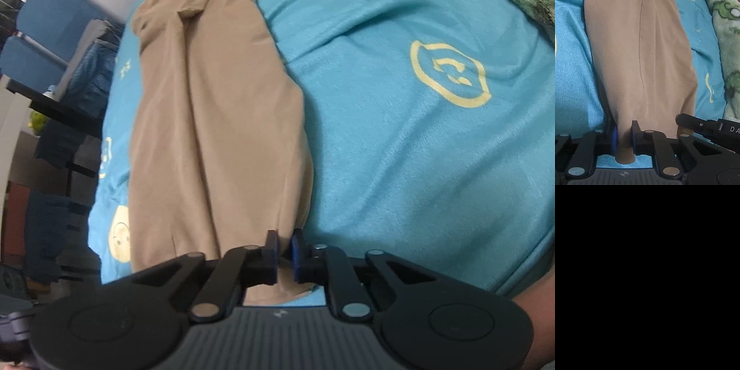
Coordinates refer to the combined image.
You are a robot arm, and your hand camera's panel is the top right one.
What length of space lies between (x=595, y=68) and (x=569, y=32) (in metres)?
0.052

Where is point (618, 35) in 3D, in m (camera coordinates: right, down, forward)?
(-0.032, -0.065, 0.175)

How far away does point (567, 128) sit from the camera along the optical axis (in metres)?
0.141

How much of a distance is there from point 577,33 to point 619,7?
0.222 ft

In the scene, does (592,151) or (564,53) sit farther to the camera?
(564,53)

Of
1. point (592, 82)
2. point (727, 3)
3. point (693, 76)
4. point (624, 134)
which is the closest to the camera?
point (624, 134)

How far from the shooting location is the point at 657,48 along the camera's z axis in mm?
234

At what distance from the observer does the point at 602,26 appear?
165 mm

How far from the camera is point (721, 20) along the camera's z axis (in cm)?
55.5

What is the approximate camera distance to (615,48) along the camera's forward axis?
0.167 metres

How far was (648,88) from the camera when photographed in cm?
19.7

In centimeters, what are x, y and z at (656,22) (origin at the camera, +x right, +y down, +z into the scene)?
(1.6, -11.1, 24.1)

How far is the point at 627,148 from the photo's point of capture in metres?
0.136

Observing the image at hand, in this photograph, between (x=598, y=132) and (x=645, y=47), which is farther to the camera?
(x=645, y=47)

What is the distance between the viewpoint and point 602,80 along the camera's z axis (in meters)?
0.159

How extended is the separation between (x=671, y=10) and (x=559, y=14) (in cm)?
21.8

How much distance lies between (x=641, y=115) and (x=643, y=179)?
0.114 m
